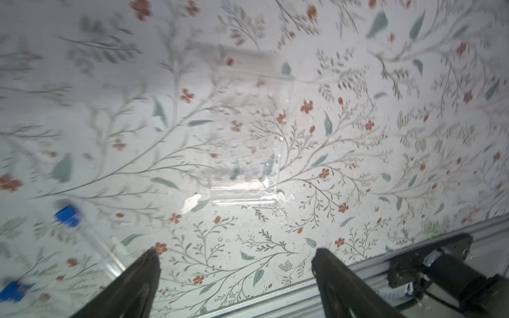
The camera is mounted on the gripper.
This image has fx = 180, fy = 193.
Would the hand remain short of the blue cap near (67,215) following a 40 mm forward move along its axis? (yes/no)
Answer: yes
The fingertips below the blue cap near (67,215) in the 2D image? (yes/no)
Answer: yes
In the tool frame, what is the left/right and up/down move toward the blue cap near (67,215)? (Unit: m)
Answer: 0.179 m left / 0.048 m down
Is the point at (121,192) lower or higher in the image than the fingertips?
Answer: higher
